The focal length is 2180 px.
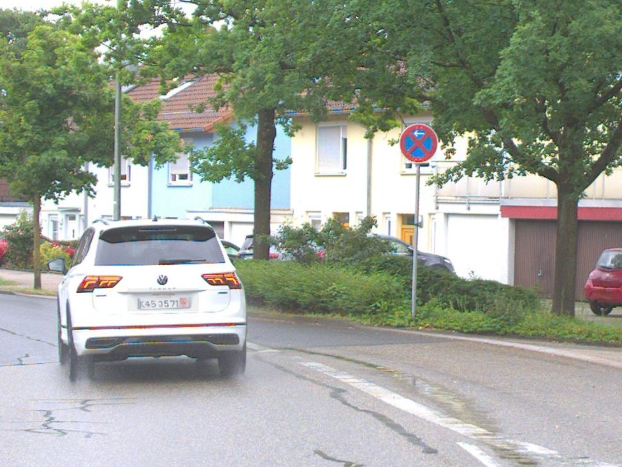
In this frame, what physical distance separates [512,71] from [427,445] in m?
21.3

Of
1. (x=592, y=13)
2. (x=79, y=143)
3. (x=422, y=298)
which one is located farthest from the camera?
(x=79, y=143)

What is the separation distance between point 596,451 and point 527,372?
26.5 ft

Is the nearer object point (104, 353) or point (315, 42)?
point (104, 353)

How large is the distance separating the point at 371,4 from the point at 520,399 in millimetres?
13553

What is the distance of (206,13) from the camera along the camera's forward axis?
144 feet

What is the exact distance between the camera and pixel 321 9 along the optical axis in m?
33.9

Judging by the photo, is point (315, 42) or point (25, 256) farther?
point (25, 256)

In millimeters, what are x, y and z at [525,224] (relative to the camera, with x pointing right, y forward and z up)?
(5562, 56516, 240)

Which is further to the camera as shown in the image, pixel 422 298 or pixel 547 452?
pixel 422 298

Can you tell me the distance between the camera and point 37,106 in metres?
55.6

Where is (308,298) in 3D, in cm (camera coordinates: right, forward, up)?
(-4, 3579, -107)

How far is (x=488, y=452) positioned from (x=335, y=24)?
21827 millimetres

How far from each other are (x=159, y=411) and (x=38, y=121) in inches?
1445

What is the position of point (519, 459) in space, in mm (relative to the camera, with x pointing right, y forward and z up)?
(1397, 14605, -1509)

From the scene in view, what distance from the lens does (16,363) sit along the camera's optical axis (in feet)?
85.5

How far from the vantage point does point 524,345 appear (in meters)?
27.6

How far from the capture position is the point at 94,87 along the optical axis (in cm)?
5428

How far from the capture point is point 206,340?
2121 centimetres

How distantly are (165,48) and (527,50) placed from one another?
11.4 m

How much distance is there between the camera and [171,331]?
21.2m

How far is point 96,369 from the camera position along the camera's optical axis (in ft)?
70.4

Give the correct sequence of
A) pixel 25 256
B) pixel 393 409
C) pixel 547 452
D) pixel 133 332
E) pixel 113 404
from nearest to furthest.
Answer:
pixel 547 452, pixel 393 409, pixel 113 404, pixel 133 332, pixel 25 256
